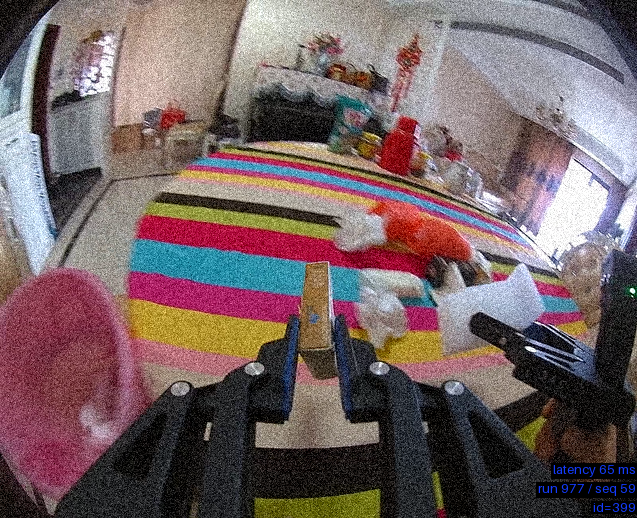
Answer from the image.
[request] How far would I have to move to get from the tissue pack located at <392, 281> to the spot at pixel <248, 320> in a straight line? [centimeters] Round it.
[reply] 18
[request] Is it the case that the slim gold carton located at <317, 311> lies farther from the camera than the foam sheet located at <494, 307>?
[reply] no
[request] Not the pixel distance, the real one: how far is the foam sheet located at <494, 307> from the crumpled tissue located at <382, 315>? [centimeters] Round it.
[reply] 11
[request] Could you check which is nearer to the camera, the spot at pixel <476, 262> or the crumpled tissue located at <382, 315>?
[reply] crumpled tissue located at <382, 315>
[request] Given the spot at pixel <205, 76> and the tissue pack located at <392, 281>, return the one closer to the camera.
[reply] tissue pack located at <392, 281>
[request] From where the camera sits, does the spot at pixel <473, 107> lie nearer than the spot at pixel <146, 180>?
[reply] no
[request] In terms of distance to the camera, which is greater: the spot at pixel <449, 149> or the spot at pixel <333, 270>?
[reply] spot at pixel <449, 149>
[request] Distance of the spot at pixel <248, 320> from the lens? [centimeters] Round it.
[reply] 24
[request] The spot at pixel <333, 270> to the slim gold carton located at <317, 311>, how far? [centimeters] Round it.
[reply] 21
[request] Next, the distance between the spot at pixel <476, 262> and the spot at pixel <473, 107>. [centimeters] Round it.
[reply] 470
